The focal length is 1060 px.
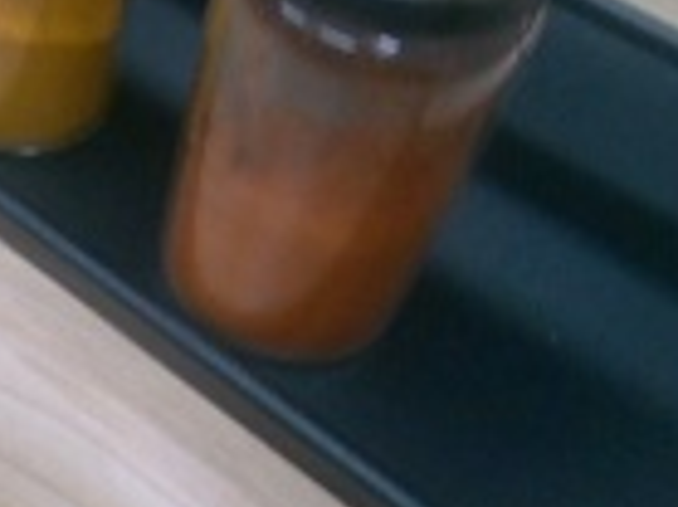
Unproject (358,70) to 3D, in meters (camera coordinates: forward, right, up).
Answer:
(0.196, 0.002, 0.031)

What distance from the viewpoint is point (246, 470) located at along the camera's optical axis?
238mm

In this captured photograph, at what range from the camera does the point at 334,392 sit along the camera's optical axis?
0.24m

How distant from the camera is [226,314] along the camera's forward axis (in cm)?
24.0

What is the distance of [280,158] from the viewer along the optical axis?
211 millimetres

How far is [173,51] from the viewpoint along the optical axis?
313 mm

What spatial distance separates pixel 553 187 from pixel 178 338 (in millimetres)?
123

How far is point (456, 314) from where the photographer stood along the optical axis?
0.893ft

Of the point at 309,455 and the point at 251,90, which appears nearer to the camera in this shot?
the point at 251,90

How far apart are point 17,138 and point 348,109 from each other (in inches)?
4.03

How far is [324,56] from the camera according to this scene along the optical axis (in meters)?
0.20

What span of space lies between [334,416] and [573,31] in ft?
0.60

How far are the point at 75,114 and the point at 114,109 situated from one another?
2.2 centimetres

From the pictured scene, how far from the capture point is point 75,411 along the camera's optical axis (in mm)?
235

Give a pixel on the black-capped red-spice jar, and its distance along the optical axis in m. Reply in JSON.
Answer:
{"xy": [353, 90], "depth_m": 0.199}

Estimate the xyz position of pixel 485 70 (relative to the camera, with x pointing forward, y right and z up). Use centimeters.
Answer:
(20.4, 2.4, 3.2)
